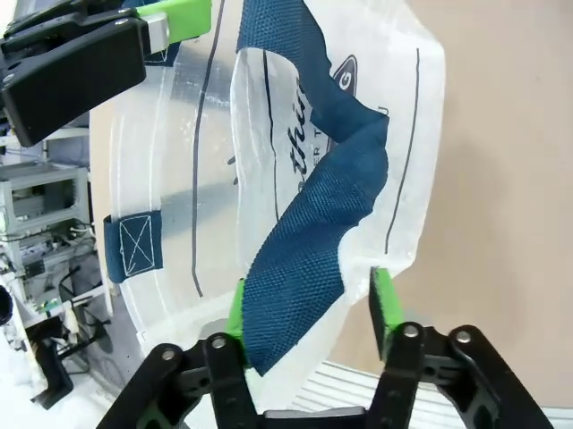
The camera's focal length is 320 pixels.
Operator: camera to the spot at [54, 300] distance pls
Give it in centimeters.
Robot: 139.5
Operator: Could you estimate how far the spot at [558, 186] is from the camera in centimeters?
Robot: 27.4
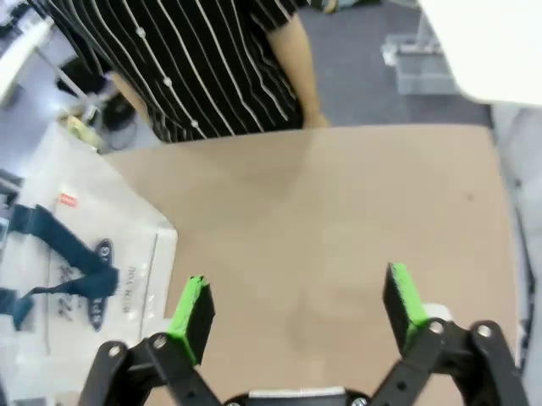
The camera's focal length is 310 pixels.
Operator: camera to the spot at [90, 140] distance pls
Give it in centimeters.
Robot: 189.0
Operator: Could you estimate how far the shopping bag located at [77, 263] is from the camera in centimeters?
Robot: 38.4
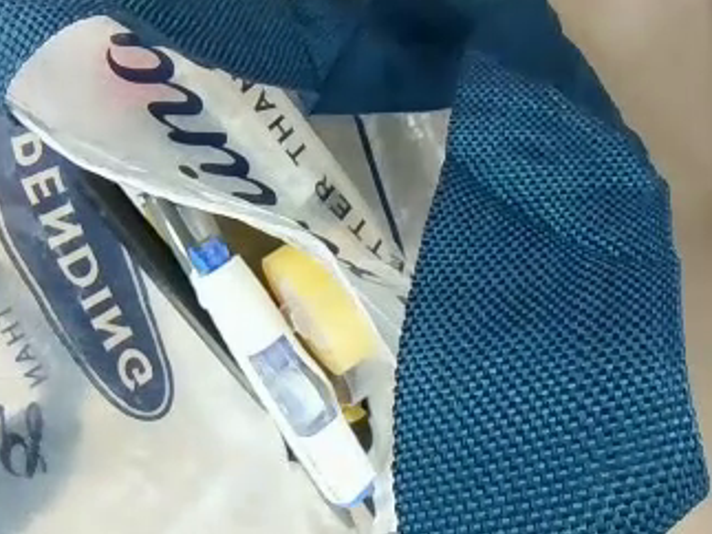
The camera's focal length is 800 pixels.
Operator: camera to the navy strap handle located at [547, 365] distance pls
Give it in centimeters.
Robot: 10.3
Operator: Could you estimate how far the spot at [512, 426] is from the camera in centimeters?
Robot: 10.0
